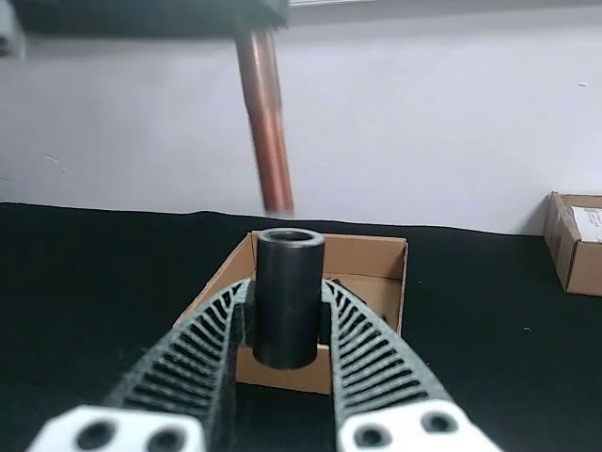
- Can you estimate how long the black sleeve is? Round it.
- Measured along its longest side, the black sleeve is about 4cm.
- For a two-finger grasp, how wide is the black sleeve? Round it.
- A gripper closing on the black sleeve needs an opening of about 2cm.
